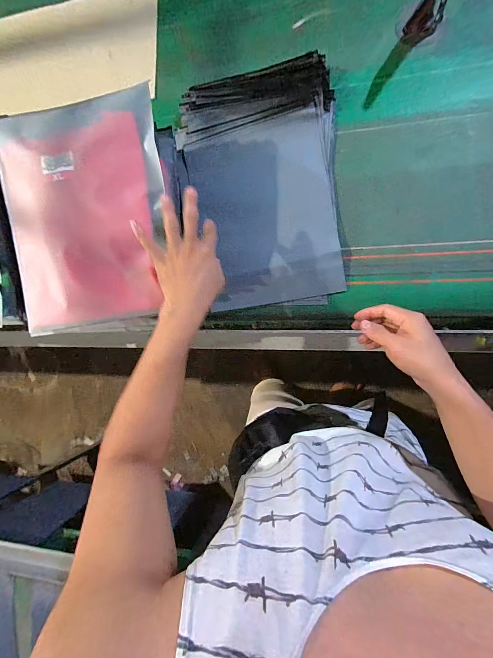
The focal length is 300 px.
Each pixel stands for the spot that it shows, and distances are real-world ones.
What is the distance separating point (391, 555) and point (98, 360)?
179.7cm

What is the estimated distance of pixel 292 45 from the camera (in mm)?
550

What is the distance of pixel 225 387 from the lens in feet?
4.764

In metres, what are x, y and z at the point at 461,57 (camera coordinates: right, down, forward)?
(0.363, -0.458, 0.508)

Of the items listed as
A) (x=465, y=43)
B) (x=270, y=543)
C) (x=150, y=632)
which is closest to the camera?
(x=150, y=632)

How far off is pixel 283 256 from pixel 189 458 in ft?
4.262

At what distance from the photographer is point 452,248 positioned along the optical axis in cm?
51.8

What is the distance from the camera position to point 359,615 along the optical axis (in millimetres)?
194

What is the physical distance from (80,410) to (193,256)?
173.1 centimetres

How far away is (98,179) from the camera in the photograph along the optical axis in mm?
431

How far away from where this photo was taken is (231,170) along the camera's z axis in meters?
0.575

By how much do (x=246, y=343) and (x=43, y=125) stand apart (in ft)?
1.524

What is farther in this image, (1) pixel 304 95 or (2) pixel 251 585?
(1) pixel 304 95

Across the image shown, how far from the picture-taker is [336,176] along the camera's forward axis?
551mm

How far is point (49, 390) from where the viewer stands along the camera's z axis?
1.770 meters

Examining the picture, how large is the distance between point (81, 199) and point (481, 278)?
64.0 cm

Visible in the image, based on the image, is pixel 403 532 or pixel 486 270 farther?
pixel 486 270

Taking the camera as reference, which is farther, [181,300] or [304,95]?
[304,95]

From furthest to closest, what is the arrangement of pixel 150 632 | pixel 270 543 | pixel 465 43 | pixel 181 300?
pixel 465 43 → pixel 181 300 → pixel 270 543 → pixel 150 632

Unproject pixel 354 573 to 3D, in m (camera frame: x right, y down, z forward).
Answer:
(0.080, 0.182, 0.223)

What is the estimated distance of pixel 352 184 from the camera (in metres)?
0.549

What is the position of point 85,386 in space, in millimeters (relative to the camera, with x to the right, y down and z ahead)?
(-945, 335, 1751)

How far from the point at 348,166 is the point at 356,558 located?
1.902 ft
